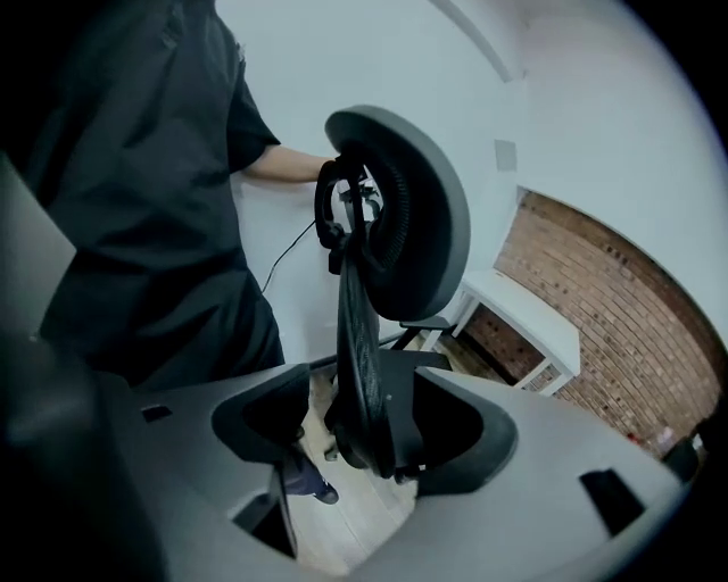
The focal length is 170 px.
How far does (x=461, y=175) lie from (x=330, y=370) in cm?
138.1

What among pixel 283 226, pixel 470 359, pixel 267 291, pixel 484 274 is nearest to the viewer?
pixel 283 226

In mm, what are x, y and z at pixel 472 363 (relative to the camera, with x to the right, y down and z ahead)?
(928, 657, 1248)

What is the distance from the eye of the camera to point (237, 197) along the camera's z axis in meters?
0.39

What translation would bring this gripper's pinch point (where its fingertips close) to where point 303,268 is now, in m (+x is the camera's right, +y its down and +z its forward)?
(-0.222, -0.119, 0.523)

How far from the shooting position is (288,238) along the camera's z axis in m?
0.54

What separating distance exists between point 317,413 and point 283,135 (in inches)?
48.16

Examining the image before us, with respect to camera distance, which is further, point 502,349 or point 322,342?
point 502,349

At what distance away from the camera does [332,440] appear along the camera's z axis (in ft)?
2.44

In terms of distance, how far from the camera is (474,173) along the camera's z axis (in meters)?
0.78

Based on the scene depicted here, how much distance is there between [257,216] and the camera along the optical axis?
1.479ft

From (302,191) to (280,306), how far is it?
450 mm

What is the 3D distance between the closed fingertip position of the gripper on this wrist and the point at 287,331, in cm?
76.0

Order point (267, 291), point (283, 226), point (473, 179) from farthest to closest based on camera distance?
point (473, 179), point (267, 291), point (283, 226)

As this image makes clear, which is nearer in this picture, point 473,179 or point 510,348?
point 473,179

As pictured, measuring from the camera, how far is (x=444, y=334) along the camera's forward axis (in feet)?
4.76

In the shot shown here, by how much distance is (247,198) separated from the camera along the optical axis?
0.41 m

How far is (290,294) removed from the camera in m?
0.66

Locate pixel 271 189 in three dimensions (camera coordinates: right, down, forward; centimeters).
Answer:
(-26.9, -28.4, 42.8)

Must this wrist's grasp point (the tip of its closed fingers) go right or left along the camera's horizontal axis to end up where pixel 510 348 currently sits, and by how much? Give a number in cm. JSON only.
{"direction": "right", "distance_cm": 119.6}

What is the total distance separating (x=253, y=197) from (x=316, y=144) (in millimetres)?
244

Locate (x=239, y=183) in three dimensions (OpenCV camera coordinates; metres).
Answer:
(-0.344, -0.285, 0.373)

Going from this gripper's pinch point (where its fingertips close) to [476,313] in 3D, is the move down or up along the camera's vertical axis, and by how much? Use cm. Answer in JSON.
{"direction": "down", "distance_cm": 17.9}

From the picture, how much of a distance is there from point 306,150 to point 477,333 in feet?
5.50

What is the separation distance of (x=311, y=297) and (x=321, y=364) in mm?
551

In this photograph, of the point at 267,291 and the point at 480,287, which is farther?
the point at 480,287

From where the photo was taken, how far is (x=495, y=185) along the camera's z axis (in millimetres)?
877
